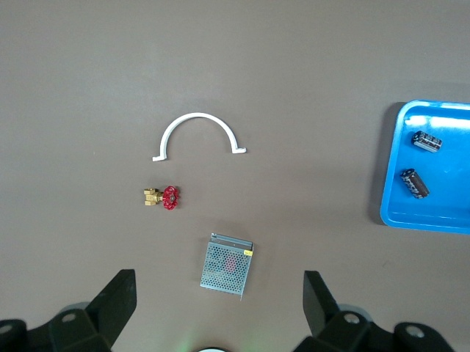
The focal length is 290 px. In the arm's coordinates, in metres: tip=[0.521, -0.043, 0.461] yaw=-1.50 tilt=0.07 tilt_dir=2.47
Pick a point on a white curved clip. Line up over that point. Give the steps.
White curved clip: at (236, 150)
Spot straight below the gripper: (242, 177)
Gap right in the picture ≈ -0.013 m
Gap up in the picture ≈ 0.061 m
Picture right, in the arm's axes = (cos(yaw), sin(yaw)) = (cos(-1.50), sin(-1.50)) = (0.071, -0.997)
Picture up, in the arm's axes = (-sin(yaw), cos(yaw)) = (0.997, 0.071)
Move = gap right * picture right + gap up * picture up = -0.013 * (0.071, -0.997) + 0.061 * (0.997, 0.071) = (0.060, 0.017) m
Goal = tip + move = (0.521, -0.043) + (0.060, 0.017) = (0.581, -0.026) m
Length of the move = sqrt(0.060^2 + 0.017^2) = 0.062 m
Lined up to begin with (within 0.02 m)? 0.062 >= 0.02, so no
